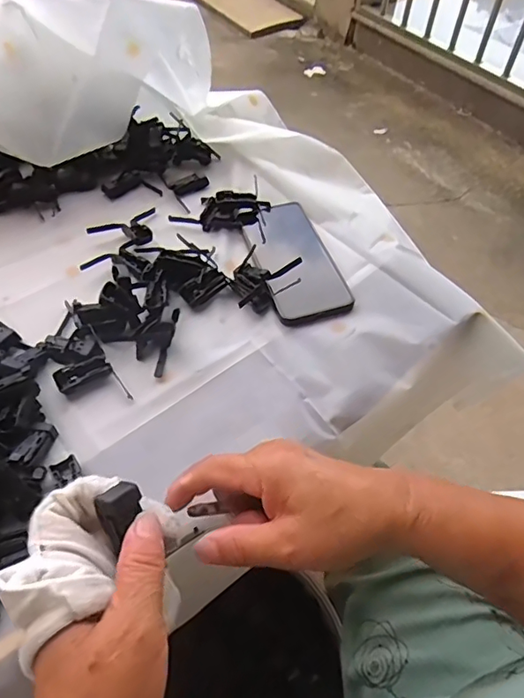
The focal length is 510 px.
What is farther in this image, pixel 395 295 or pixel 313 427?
pixel 395 295

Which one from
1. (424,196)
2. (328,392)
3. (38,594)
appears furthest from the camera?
(424,196)

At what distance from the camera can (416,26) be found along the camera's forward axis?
1.80 metres

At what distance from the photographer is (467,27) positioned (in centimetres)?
181.2

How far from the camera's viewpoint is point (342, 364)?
0.46 meters

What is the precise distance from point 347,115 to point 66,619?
1.81 m

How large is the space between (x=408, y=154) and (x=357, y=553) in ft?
5.24

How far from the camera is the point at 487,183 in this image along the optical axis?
4.932 ft

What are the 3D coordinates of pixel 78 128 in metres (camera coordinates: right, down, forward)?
(-0.212, -0.255, 0.591)

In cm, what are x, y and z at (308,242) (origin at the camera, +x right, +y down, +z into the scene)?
(5.0, -11.5, 55.5)

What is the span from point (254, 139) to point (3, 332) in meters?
0.39

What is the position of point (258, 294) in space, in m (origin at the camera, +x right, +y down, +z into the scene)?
(-0.004, -0.053, 0.501)

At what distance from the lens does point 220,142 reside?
656 mm

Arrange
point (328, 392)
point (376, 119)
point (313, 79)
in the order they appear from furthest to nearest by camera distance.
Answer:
1. point (313, 79)
2. point (376, 119)
3. point (328, 392)

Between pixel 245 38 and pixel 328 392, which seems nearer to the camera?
pixel 328 392

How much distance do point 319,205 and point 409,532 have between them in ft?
1.36

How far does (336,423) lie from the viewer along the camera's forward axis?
433 mm

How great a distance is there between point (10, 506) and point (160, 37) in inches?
19.43

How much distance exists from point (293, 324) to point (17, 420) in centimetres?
25.2

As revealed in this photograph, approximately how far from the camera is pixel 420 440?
0.97m

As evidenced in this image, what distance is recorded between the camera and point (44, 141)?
1.937ft

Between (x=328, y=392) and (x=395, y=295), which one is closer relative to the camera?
(x=328, y=392)

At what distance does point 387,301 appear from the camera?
0.51 meters
